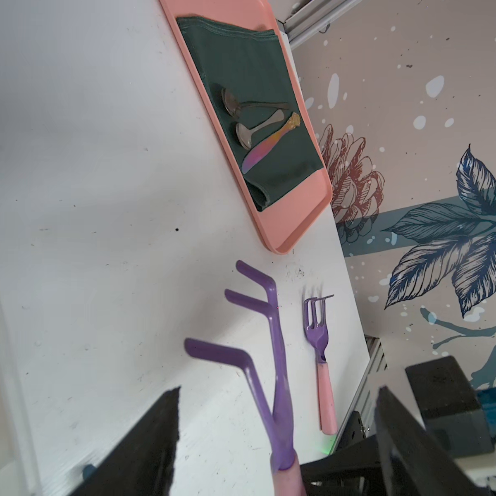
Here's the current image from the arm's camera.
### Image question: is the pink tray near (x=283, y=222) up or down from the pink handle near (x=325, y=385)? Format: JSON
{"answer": "up"}

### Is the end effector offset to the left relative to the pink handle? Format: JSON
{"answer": true}

